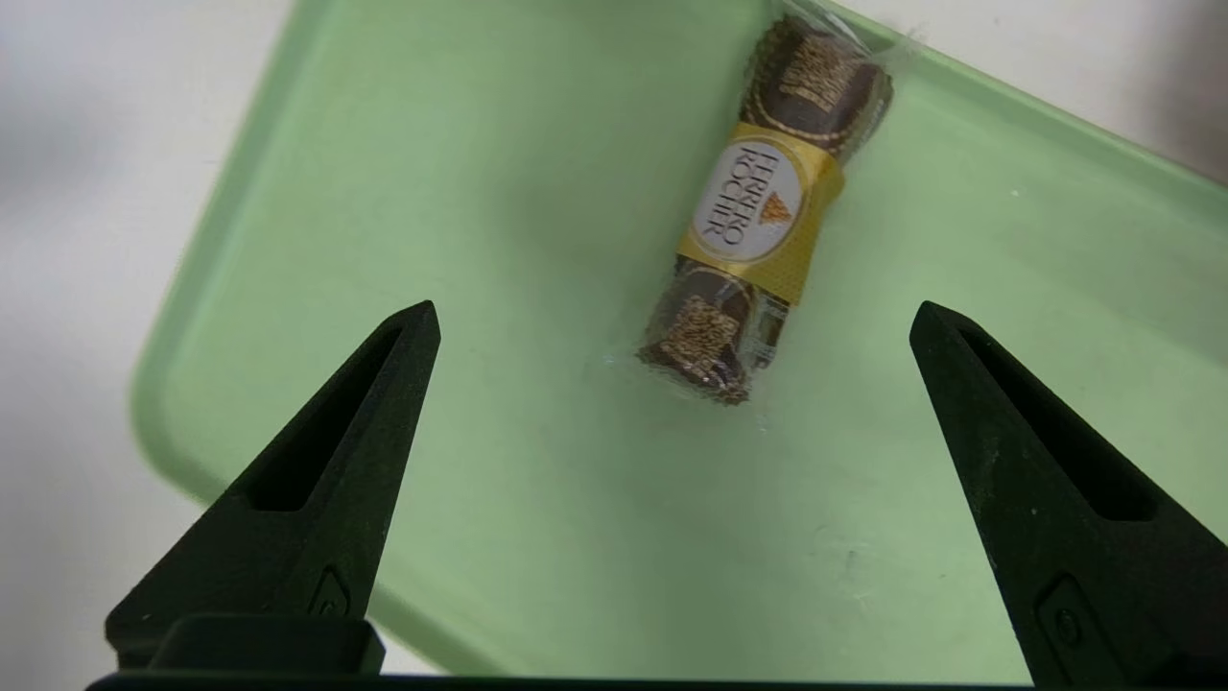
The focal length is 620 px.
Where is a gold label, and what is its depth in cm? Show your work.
Position in the image: (773, 188)
Edge pixels: (738, 276), (799, 140)
Apparent span = sqrt((799 - 738)**2 + (276 - 140)**2) = 149 px
Actual span ~ 4.2 cm
Distance = focal length * actual span / apparent span = 620 * 4.2 / 149 = 17.5 cm
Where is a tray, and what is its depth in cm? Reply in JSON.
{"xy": [633, 538], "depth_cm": 22.5}
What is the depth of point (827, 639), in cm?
21.4
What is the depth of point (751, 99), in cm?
18.5
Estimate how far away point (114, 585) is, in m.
0.270
